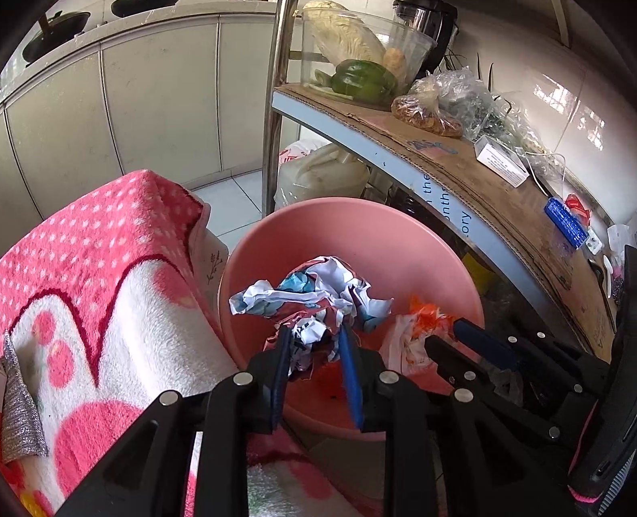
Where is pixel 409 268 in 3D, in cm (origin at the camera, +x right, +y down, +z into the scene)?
(10.5, 1.1, 27.5)

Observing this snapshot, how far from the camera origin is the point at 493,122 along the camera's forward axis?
0.315 meters

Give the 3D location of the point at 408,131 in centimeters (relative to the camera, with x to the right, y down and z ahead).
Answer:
(11.8, -16.8, 28.1)

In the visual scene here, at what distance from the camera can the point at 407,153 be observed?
0.245m

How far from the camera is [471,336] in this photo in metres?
0.146

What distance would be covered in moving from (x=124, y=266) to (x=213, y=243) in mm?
181

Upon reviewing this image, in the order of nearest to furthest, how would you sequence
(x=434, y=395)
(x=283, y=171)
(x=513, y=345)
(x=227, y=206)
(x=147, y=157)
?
(x=434, y=395) < (x=513, y=345) < (x=283, y=171) < (x=147, y=157) < (x=227, y=206)

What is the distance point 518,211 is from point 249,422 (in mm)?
289

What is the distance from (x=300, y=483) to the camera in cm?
7.4

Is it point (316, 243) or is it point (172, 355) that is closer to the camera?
point (172, 355)

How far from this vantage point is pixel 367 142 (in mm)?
286

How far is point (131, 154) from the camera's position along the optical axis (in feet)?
2.076

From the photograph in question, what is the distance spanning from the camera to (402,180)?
0.273 m

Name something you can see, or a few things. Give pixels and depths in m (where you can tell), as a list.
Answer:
- pink blanket (96, 254)
- silver scouring cloth (17, 415)
- pink plastic basin (358, 233): 0.280 m
- crumpled printed paper ball (313, 294): 0.136 m

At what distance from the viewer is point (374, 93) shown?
0.317 metres

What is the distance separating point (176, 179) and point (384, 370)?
1016 millimetres

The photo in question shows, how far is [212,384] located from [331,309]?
0.070m

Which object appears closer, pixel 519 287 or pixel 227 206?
pixel 519 287
